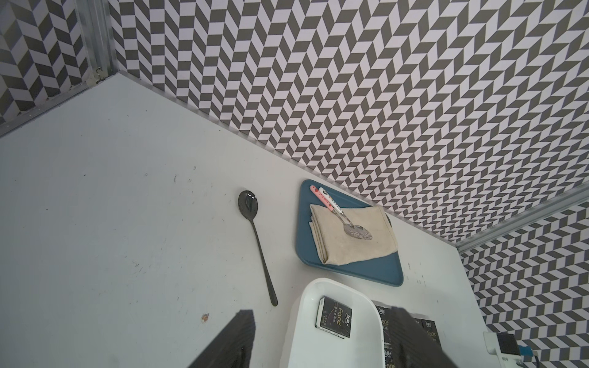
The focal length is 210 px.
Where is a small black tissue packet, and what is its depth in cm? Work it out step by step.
Location: (334, 313)
Endpoints: (317, 310), (350, 324)
Size in pixels = √((350 - 317)² + (324 - 310)²) = 36 px
Real size ≈ 6.6 cm
Distance = focal length · real size / size in pixels = 210 · 6.6 / 36 = 38.5 cm
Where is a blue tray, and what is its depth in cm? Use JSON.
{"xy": [381, 270], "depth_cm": 52.4}
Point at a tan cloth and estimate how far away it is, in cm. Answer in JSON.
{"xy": [340, 249], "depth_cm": 46.6}
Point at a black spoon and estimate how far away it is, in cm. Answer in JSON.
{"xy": [246, 201], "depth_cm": 42.0}
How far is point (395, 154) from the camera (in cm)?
56.6
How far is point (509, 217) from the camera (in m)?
0.727
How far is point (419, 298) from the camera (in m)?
0.550
